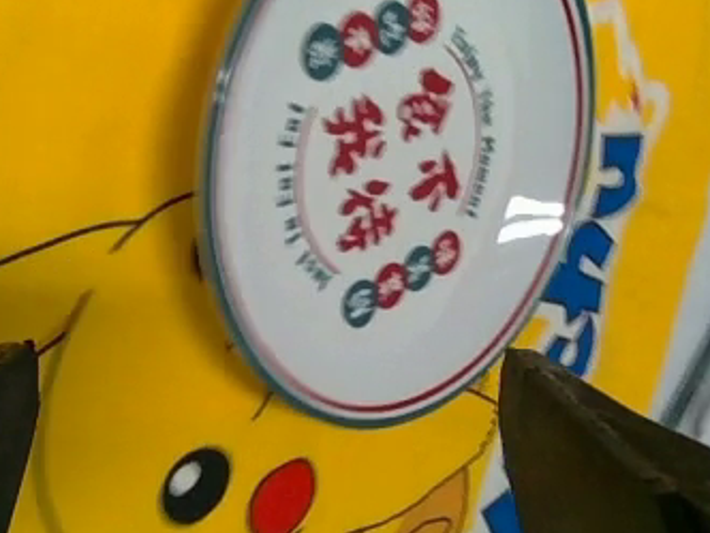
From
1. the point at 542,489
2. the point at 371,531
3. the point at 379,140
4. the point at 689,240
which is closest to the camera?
the point at 542,489

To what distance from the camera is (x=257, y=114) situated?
0.26 m

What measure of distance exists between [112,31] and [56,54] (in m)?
0.02

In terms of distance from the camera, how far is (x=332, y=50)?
280mm

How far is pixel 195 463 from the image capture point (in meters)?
0.28

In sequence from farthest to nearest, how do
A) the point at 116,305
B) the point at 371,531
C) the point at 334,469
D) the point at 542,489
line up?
the point at 371,531
the point at 334,469
the point at 116,305
the point at 542,489

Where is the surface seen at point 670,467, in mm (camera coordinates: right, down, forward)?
(33, 21, 91)

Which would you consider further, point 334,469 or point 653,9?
point 653,9

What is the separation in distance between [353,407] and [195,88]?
5.14 inches

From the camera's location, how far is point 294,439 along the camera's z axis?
12.42 inches

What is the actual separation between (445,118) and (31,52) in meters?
0.17

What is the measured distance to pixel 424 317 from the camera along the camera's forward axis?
35.0cm

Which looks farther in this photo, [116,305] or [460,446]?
[460,446]

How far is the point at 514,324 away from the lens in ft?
1.26

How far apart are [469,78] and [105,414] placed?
0.19 metres

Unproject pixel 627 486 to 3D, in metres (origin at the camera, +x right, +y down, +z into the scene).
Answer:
(0.029, 0.024, 0.093)

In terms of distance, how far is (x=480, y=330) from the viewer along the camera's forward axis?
37.1 centimetres

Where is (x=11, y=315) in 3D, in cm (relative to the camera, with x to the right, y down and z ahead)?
(-9.4, 1.4, 22.4)

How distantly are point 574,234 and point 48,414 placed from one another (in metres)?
0.27

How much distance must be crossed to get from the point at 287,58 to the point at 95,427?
13.0 cm

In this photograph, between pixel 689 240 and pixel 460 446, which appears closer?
pixel 460 446

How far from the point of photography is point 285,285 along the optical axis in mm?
286

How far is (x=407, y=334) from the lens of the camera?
0.34 meters
